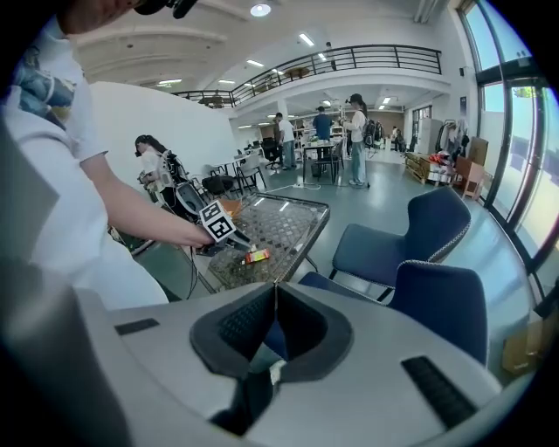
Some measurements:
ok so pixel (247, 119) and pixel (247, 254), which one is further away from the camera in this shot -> Pixel (247, 119).
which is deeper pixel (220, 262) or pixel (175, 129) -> Pixel (175, 129).
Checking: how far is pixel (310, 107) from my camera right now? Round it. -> Approximately 429 cm.
